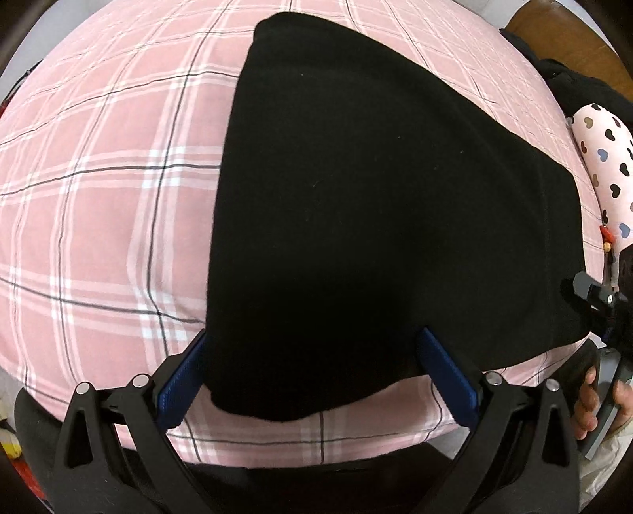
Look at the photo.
Q1. how far apart the point at (325, 431) and the point at (380, 244)
[A] 9.3in
[B] 4.4in
[C] 13.6in
[D] 6.4in
A1. B

Q2. Straight-line distance, the point at (431, 315) to the point at (369, 387)?
[A] 8.7in
[B] 2.2in
[C] 4.4in
A2. B

Q3. How far is the point at (213, 300) away from the point at (264, 261)?
[A] 1.3in
[B] 0.3in
[C] 0.6in
A3. A

Q4. Let me know the depth of the point at (431, 315).
[A] 5.2in
[B] 2.5in
A4. A

